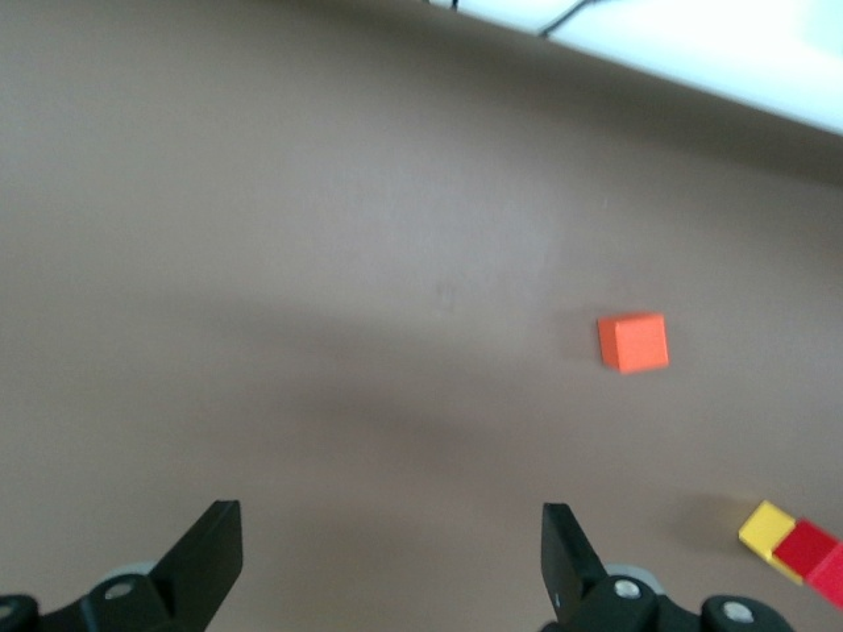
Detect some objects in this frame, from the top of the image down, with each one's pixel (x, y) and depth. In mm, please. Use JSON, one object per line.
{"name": "orange cube", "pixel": [630, 342], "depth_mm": 501}
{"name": "yellow cube", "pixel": [768, 526], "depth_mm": 550}
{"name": "red cube", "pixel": [806, 545], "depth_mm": 495}

